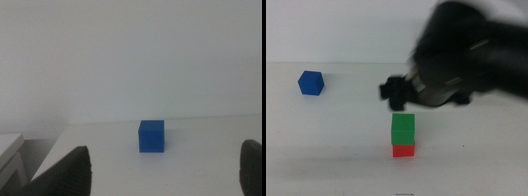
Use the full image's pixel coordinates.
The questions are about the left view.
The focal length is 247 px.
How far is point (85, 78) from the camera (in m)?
0.626
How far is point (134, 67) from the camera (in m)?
0.622
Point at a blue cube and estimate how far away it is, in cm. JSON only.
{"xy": [152, 135], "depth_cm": 50.1}
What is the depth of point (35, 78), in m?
0.622
